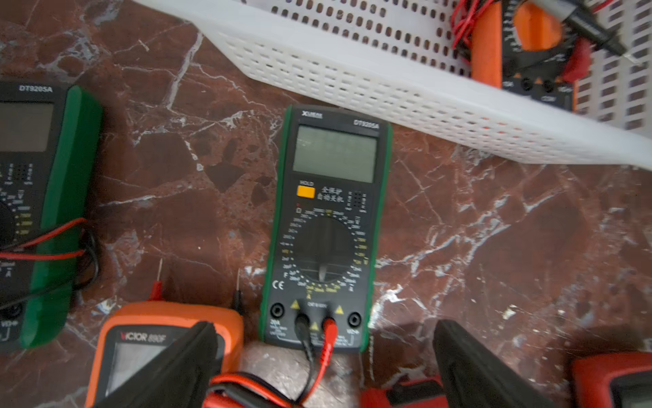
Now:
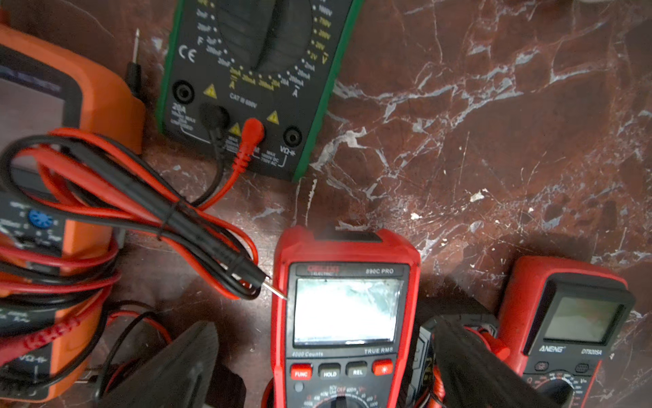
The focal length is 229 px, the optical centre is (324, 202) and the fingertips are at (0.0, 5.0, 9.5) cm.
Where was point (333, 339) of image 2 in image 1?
out of view
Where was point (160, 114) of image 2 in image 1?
[262, 329]
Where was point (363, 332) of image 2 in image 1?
out of view
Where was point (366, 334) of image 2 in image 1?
out of view
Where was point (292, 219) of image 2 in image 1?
[360, 376]
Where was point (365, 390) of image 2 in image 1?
out of view
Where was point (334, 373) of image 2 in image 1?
out of view
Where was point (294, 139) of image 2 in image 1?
[355, 320]
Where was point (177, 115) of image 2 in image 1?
[274, 327]
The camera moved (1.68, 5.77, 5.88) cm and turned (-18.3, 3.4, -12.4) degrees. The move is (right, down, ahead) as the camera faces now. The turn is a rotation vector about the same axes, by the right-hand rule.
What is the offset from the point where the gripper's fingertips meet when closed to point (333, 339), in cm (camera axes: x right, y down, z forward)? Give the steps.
In image 1: out of view, so can't triangulate
Depth by eye: about 12.5 cm
Right of the camera: about 0.5 cm
Down from the camera: about 7.0 cm
From the fingertips = (right, down, depth) - fingertips = (0.5, 7.0, 12.5) - (0.0, 5.0, 9.5) = (0.5, 2.0, 3.0) cm
Between the fingers? no
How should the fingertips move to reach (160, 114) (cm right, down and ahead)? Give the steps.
In image 1: (262, 329)
Lens distortion: small, but non-square pixels can throw off triangulation
Depth by eye: about 11.1 cm
Right of the camera: about -8.0 cm
Down from the camera: about -4.0 cm
From the fingertips = (right, down, depth) - fingertips = (-8.0, -4.0, 11.1) - (0.0, 5.0, 9.5) = (-8.0, -9.0, 1.6) cm
Between the fingers? no
